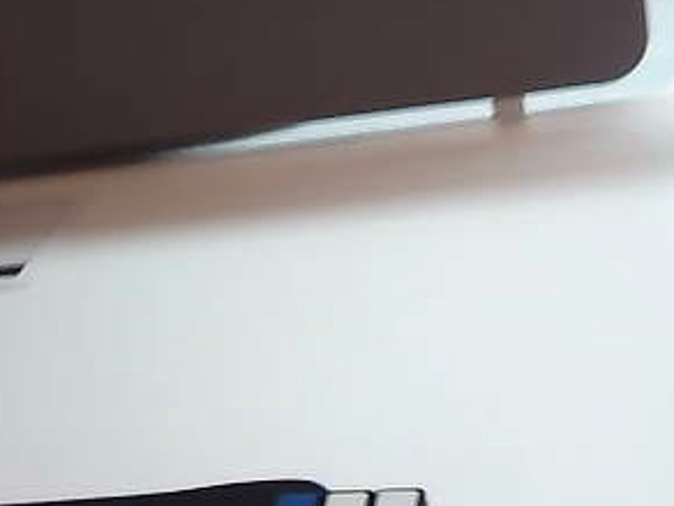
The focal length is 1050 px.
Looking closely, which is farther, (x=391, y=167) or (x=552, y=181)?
(x=391, y=167)

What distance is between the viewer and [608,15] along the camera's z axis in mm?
669

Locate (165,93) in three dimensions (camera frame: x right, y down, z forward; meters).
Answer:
(-0.119, -0.111, 0.759)

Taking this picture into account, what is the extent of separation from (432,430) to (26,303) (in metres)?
0.31

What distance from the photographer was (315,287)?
0.62 meters

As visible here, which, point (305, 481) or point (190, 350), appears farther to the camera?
point (190, 350)

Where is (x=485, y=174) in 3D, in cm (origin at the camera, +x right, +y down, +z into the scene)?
(9.8, -5.2, 68.5)

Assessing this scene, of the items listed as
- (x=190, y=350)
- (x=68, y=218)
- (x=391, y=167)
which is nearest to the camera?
(x=190, y=350)

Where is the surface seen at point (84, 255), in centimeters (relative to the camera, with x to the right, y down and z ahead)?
(-16.5, 0.2, 71.7)

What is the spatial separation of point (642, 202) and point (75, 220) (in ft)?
1.30

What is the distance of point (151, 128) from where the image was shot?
781 millimetres

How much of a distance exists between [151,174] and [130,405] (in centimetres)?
27.8

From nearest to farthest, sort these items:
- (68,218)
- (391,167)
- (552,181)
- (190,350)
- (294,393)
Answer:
(294,393) < (190,350) < (552,181) < (391,167) < (68,218)

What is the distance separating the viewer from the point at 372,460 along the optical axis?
1.583 feet

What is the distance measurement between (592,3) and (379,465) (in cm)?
34.9

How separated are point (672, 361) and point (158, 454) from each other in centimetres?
25.4

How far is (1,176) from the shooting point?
86.3 cm

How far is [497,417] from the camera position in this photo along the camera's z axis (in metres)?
0.49

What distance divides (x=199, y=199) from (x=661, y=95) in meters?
0.33

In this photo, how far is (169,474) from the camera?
0.51 metres

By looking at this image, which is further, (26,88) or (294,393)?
(26,88)

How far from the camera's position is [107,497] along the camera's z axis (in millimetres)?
505

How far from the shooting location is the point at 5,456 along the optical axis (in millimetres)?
556
